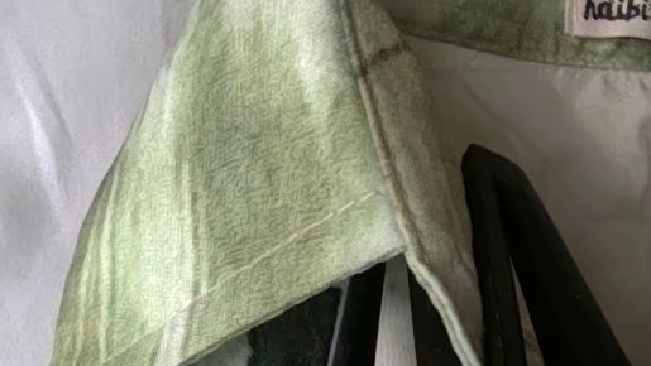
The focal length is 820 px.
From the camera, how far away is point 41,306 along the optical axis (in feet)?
0.47

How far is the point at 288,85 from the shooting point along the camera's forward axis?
12.9cm

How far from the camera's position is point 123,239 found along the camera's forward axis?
13.8 centimetres

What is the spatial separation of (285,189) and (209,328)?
0.02 meters

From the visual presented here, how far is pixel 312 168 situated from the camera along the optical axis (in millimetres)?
122

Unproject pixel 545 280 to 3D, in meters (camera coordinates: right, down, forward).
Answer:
(0.028, 0.013, 0.104)

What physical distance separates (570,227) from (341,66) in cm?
8.3

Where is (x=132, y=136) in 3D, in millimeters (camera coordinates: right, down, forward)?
(-33, -8, 145)

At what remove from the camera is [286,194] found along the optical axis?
0.12m

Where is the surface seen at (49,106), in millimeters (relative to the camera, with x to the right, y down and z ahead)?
(-47, -13, 146)

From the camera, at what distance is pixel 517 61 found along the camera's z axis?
7.29 inches

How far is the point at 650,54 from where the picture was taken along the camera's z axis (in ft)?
0.64

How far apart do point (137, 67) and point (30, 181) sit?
2.8 centimetres

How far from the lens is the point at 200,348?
0.12 m

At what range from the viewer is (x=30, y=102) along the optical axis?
0.14 metres

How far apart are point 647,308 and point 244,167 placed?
0.379ft
